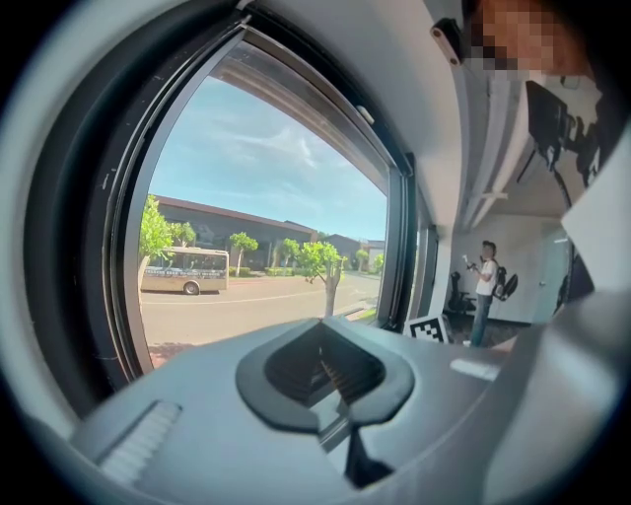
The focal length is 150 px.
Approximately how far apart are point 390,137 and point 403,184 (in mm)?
251

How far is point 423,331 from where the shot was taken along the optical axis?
0.194 metres

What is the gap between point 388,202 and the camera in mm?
613

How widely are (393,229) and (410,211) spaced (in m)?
0.111

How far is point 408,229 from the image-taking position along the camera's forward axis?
57.8cm

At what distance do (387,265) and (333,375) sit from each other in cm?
60.0

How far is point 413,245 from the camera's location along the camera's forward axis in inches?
22.53

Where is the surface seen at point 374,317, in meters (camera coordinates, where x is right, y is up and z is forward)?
(0.259, -0.306, 0.599)

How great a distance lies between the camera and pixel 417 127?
42.3cm

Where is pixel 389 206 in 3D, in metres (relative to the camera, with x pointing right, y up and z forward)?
(0.331, 0.185, 0.610)

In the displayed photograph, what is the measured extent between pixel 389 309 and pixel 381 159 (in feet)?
2.193

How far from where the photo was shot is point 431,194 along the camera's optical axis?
2.981ft

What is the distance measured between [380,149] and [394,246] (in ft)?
1.356

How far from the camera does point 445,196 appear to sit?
87.7cm

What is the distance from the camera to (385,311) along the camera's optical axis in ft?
1.948

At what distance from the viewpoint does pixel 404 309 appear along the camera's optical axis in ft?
1.885

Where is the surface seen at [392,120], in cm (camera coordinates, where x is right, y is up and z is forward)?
(29.7, 49.0, 42.9)

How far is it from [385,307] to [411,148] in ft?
2.433
